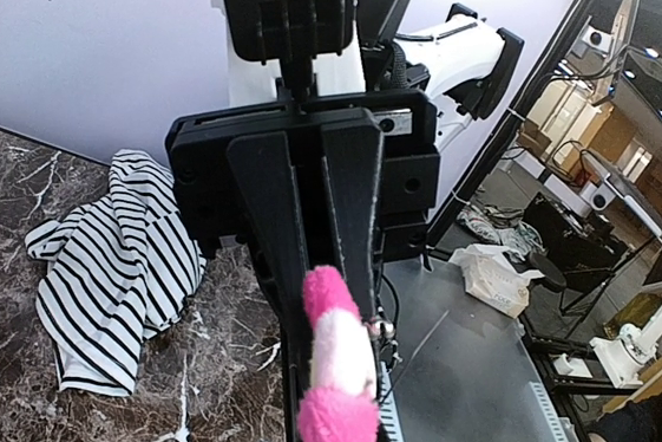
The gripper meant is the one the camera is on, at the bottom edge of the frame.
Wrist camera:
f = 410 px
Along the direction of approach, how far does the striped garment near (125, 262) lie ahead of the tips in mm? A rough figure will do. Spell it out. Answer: three hundred thirteen millimetres
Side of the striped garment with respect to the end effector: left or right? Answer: left
